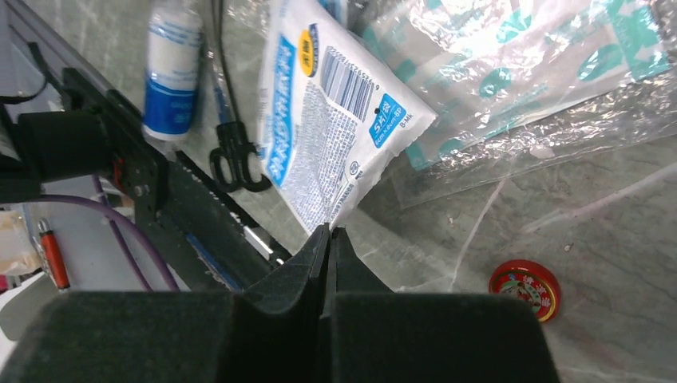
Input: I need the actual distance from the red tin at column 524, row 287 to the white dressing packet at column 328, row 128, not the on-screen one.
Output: Roughly 10.0 cm
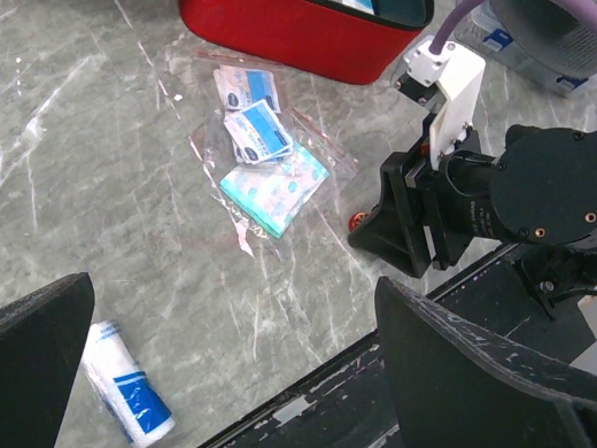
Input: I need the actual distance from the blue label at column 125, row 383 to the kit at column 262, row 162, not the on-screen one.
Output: Roughly 21.0 cm
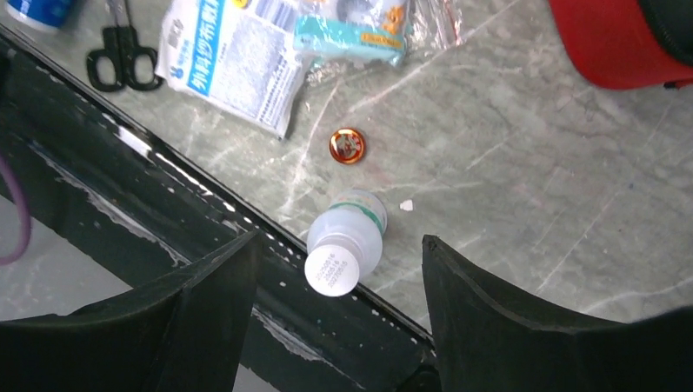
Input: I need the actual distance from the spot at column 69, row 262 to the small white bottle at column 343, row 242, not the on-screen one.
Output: Roughly 28.2 cm
